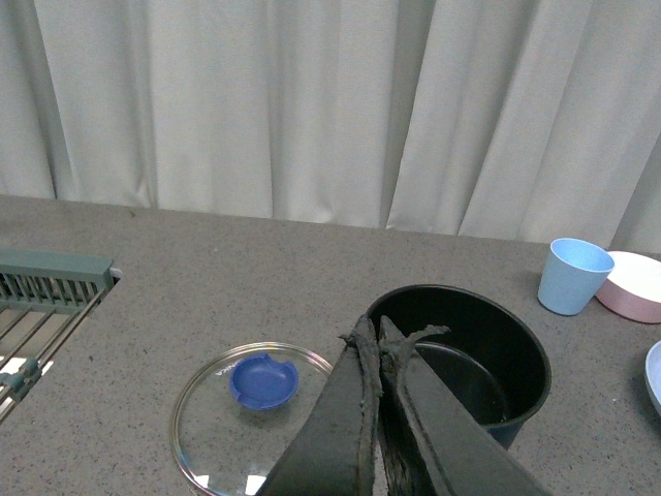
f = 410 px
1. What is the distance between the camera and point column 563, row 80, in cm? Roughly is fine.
55
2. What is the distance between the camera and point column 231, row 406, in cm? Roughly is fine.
40
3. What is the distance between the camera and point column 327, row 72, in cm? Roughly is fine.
58
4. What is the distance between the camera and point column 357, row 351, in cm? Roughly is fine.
8
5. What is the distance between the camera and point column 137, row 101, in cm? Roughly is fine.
64
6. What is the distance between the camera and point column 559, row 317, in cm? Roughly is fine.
55
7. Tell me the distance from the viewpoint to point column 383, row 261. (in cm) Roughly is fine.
63
